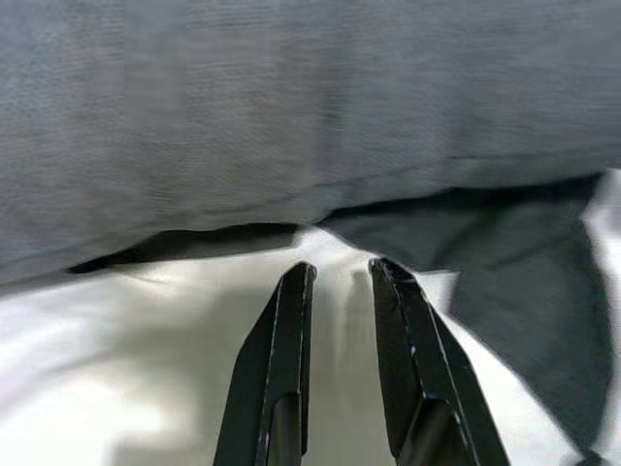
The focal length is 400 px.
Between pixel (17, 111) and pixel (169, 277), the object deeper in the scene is pixel (169, 277).
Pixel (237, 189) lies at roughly 0.098 metres from the camera.
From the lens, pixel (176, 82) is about 0.078 metres away.
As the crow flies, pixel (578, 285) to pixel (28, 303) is 0.185 metres.
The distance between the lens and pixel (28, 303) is 0.126 metres.
